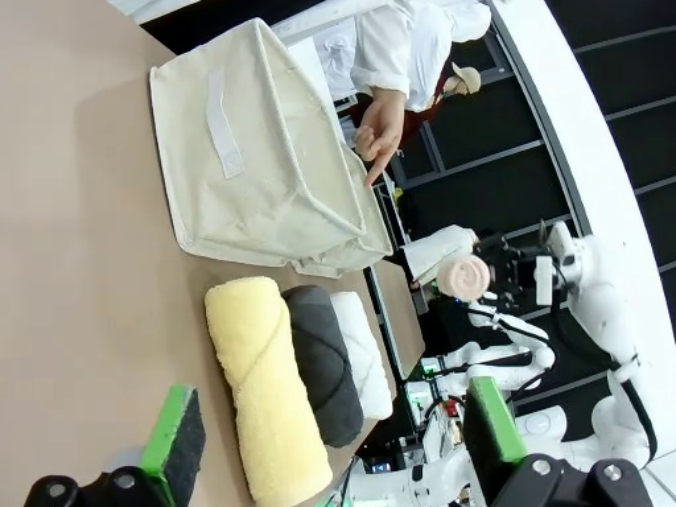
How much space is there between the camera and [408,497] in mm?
987

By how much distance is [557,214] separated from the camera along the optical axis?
402.6cm

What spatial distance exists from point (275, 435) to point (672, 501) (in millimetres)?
3781

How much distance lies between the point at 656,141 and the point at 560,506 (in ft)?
15.33

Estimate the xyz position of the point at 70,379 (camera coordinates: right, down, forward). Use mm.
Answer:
(-167, 79, 261)

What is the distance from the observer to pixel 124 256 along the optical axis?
357mm

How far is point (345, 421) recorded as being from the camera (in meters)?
0.57

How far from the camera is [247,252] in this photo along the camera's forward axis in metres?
0.55

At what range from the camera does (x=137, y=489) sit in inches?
3.47

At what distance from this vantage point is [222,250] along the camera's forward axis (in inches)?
19.44

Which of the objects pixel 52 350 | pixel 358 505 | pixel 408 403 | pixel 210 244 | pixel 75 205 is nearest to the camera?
pixel 52 350

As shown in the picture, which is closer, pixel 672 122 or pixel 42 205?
pixel 42 205

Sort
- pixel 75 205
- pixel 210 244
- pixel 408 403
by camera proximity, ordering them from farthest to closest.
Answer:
pixel 408 403 > pixel 210 244 > pixel 75 205

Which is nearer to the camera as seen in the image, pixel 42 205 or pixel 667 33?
pixel 42 205

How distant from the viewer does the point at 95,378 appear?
0.930 ft

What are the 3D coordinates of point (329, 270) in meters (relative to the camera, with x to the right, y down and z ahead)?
(-0.016, 0.030, 0.884)

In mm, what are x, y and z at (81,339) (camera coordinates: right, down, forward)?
(-169, 57, 282)

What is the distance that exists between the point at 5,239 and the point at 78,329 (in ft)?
0.25

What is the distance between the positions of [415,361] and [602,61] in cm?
339.6

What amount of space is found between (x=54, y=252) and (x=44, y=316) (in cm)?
4.8

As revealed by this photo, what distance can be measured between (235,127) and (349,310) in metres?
0.42

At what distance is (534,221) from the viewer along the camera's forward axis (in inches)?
160.91

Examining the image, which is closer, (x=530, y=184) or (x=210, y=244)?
(x=210, y=244)
